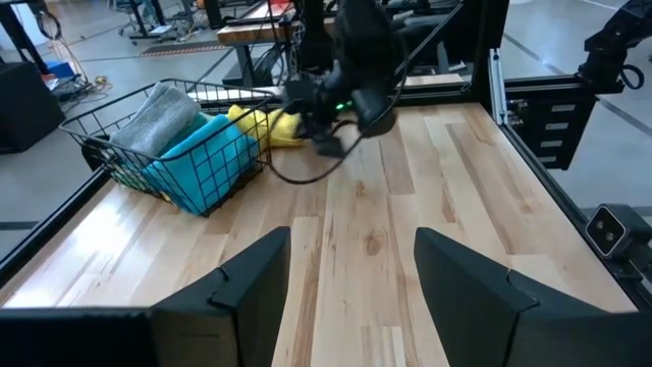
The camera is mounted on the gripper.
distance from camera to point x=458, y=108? Its depth is about 722 millimetres.
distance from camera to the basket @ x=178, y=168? Its depth is about 453 millimetres.
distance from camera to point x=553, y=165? Its depth is about 787 millimetres.
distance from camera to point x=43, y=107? Its depth is about 3098 millimetres.
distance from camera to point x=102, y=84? Its depth is about 3899 millimetres.
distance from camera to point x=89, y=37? Its depth is about 5226 millimetres.
